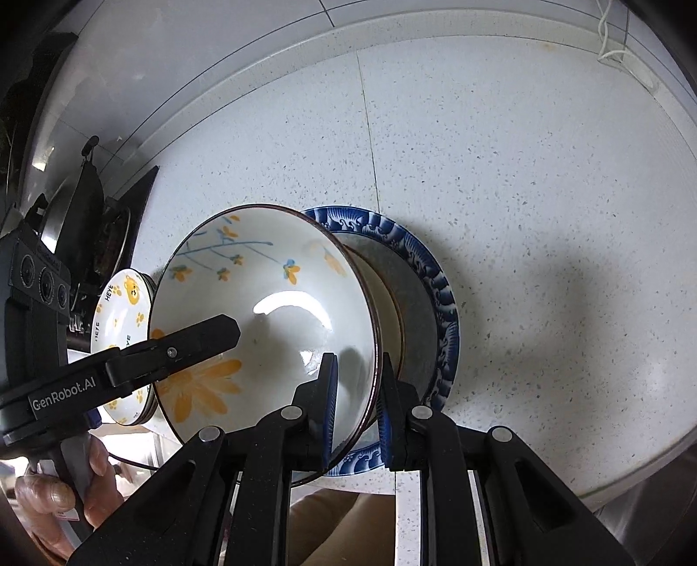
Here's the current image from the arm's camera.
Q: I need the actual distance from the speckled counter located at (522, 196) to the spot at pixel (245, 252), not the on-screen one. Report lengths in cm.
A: 20.4
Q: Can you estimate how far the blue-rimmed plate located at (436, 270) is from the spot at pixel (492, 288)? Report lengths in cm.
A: 6.3
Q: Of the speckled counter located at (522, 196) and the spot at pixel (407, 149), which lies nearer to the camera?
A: speckled counter located at (522, 196)
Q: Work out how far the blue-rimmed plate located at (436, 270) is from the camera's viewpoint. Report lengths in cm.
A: 13.4
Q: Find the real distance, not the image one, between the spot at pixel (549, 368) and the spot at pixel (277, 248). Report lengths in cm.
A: 18.7
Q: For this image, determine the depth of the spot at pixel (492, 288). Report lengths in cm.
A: 16.6
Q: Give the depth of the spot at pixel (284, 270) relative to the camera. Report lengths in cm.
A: 13.8
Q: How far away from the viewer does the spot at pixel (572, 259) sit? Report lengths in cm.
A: 14.7
